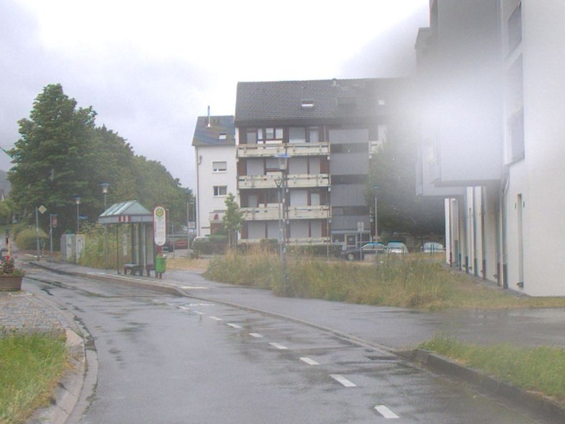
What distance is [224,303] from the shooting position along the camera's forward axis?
88.4 ft

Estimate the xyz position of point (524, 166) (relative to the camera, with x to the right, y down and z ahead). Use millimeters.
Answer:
(6353, -1133, 26232)

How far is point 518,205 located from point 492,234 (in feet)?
22.5

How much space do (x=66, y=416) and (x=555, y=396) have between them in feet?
14.3

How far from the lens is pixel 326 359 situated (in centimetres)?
1322

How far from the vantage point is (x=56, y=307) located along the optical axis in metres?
25.8

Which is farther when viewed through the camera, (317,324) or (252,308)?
(252,308)

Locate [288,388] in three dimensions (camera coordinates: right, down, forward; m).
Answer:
(0.06, 1.79, 10.67)

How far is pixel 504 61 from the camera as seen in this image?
29175mm

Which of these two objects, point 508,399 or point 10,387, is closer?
point 10,387

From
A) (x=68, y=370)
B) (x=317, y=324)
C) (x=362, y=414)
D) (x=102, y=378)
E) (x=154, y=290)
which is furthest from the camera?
(x=154, y=290)

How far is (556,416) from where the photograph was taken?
8747mm

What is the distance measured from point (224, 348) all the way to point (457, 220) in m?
37.0

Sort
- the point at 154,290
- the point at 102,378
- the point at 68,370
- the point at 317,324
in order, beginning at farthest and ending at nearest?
the point at 154,290 > the point at 317,324 > the point at 102,378 > the point at 68,370

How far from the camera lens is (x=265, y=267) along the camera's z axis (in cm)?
3561

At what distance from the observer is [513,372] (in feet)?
33.3

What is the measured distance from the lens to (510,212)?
29.3m

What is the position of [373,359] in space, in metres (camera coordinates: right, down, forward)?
(1.23, 1.89, 13.42)

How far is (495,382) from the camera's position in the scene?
1037 cm

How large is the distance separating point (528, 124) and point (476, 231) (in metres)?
13.2

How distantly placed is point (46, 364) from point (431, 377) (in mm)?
4274

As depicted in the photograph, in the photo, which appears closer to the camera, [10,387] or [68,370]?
[10,387]

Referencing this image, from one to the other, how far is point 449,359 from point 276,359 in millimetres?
2629
